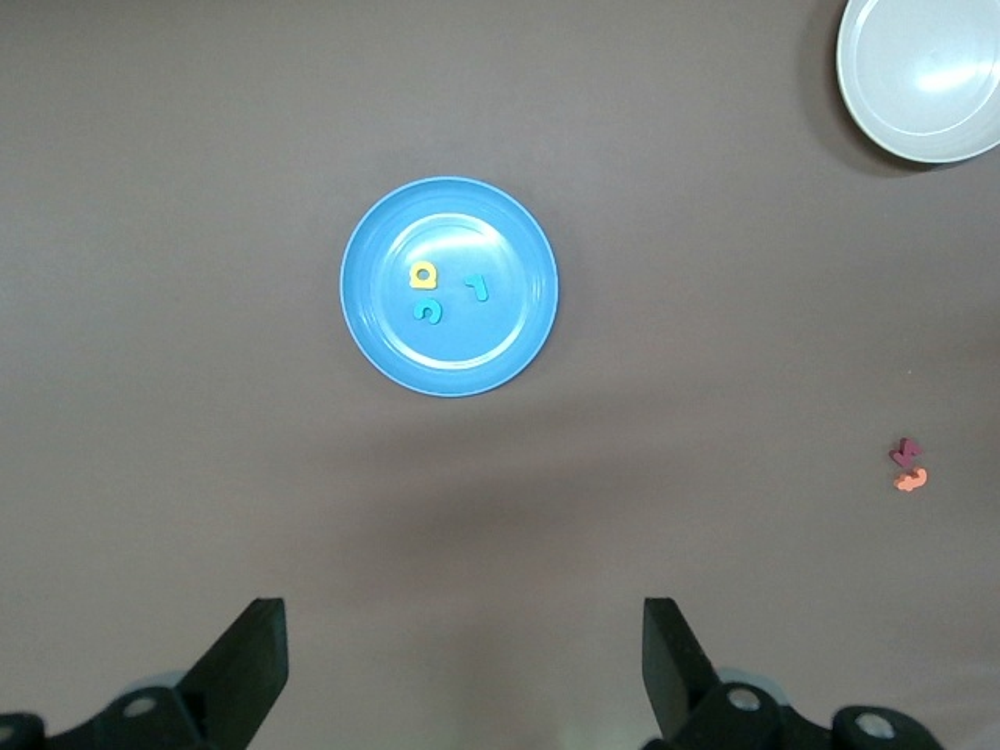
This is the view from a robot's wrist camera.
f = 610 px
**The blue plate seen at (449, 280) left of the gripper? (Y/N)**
Y.

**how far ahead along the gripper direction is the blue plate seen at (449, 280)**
Roughly 41.0cm.

